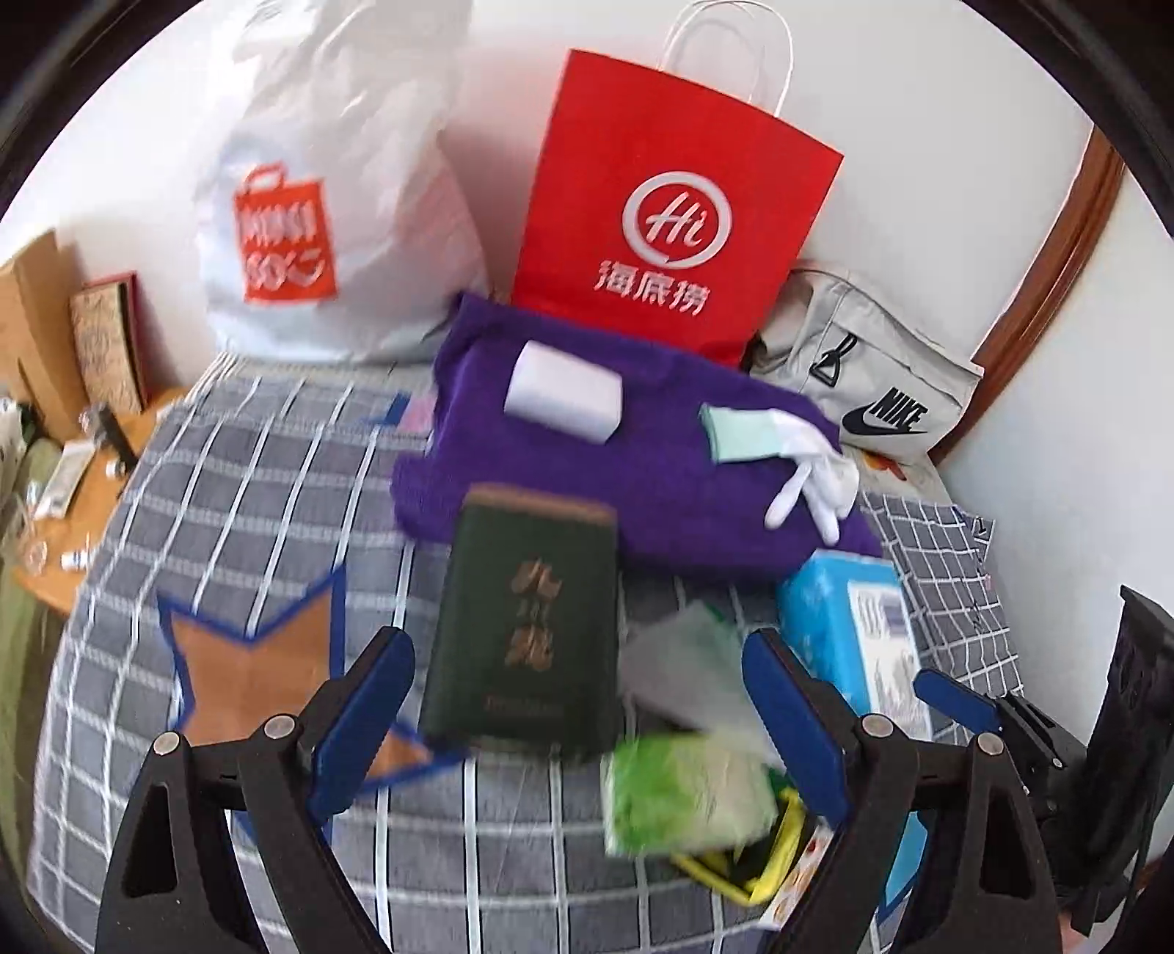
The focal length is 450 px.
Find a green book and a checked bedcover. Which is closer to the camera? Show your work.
Green book: pixel (525, 624), depth: about 18.2 cm
Checked bedcover: pixel (243, 485), depth: about 24.1 cm
Compare the depths: 18.2 < 24.1
Closer to the camera: green book
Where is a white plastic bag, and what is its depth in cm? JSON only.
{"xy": [331, 206], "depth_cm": 19.2}
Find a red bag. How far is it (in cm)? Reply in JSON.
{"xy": [676, 213], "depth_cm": 28.9}
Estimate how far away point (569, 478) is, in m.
0.29
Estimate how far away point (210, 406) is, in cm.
25.9
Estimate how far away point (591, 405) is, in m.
0.32
